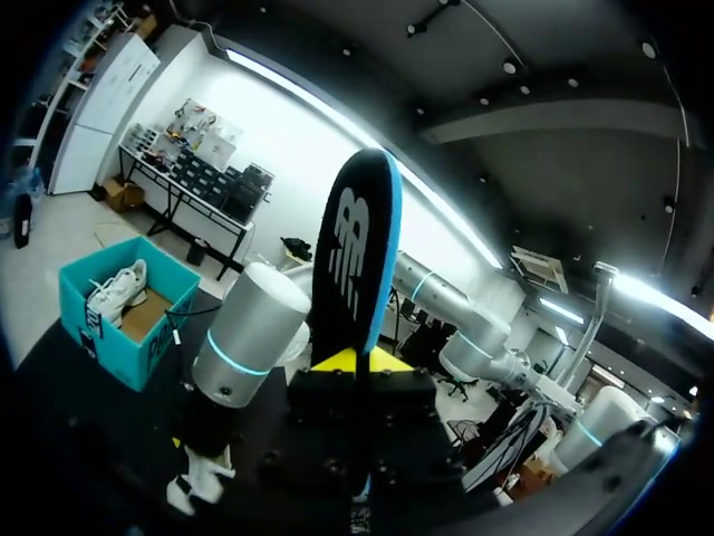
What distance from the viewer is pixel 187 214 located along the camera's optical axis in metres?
2.739

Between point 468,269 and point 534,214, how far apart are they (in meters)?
1.760

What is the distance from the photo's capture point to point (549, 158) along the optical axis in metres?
2.049

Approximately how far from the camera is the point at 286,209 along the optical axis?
313.4 cm

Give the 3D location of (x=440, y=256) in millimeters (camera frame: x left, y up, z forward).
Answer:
(-1433, 125, 4077)

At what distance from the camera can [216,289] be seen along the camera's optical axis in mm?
2415

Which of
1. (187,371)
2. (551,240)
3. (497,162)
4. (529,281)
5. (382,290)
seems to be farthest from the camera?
(529,281)

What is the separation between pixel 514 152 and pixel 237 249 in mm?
4120

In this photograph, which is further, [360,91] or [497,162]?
[497,162]

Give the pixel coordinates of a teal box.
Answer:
(117, 336)

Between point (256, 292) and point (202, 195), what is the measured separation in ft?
9.649

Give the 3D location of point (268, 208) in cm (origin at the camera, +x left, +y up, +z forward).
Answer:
(129.0, 76.8, 305.6)

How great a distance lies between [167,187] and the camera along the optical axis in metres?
2.543

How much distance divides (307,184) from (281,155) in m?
0.578

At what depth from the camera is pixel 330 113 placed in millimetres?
2651

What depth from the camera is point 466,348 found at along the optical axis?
1.584 ft

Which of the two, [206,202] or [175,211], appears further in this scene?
[175,211]

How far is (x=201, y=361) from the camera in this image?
22.8 cm
